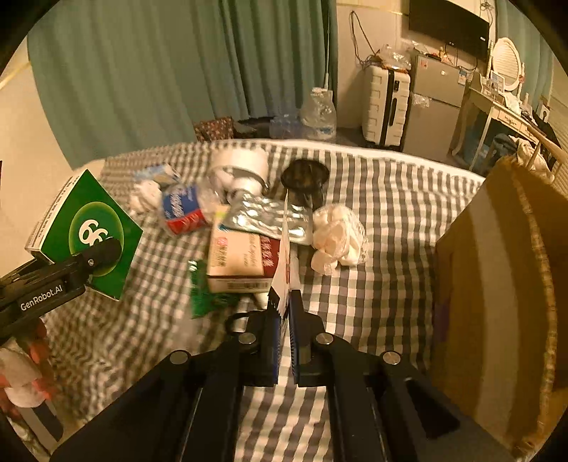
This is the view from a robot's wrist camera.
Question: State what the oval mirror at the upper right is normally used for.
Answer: It is normally used for looking at your own reflection, such as when grooming or putting on makeup.

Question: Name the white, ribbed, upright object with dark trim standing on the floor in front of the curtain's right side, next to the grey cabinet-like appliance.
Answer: A hard-shell suitcase

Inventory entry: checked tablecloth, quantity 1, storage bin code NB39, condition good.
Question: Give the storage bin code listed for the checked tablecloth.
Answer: The storage bin code for the checked tablecloth is NB39.

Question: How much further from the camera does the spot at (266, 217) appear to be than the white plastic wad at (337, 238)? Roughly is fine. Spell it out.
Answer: four centimetres

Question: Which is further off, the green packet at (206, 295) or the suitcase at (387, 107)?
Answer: the suitcase

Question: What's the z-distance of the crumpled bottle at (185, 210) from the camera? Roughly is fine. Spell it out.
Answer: twenty-five centimetres

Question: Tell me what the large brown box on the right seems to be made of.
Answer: It seems to be made of cardboard.

